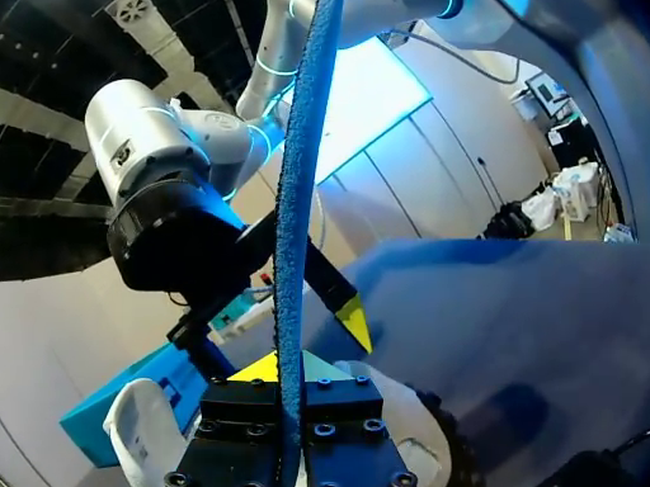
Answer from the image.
Query: Is the separation between the spot at [98, 288] and the camera under 1.3 metres? Return a boolean.
Result: false
Query: Is the separation between the spot at [319, 318] and the camera under 0.29 metres? Return a boolean.
Result: false
Query: Is the separation between the spot at [489, 141] and the camera under 4.1 metres? Return a boolean.
Result: true
Query: Is the separation between the spot at [382, 58] and the camera under 0.75 metres? Return a boolean.
Result: false
